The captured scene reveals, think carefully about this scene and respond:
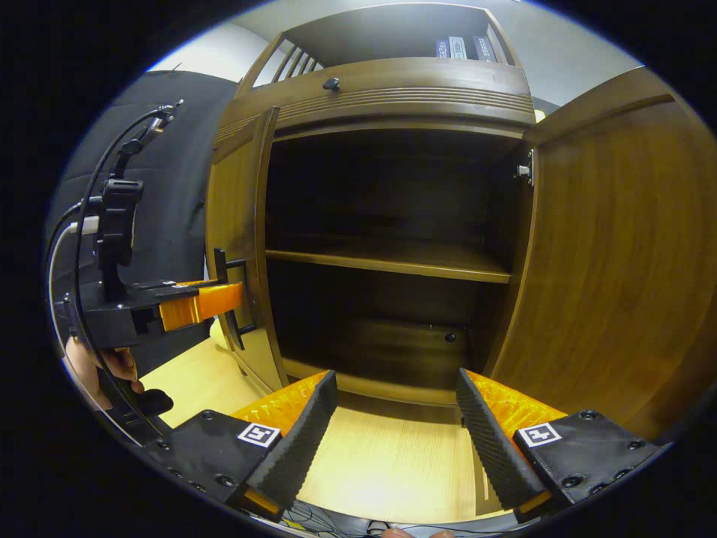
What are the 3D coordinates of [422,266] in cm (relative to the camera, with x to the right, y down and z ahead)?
(8.4, -0.4, 30.7)

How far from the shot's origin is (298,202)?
2.185ft

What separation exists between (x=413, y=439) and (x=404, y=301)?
1.396 feet

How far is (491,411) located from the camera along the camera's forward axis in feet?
0.257

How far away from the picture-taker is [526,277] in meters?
0.228

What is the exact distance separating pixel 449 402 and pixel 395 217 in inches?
20.05

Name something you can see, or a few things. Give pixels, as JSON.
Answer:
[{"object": "handle", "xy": [220, 265]}]

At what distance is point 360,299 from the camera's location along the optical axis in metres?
0.717

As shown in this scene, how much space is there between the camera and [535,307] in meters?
0.198

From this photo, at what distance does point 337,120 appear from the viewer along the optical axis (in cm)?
28.5

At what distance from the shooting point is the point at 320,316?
0.727 metres

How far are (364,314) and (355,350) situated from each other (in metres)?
0.190

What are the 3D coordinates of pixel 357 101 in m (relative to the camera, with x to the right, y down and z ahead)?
(-0.015, -0.273, 0.265)

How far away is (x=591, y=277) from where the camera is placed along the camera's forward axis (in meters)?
0.109

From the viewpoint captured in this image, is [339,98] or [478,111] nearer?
[478,111]

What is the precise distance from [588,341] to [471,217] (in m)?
0.509

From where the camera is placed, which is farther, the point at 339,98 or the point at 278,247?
the point at 278,247

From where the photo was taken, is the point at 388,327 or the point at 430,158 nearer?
the point at 430,158
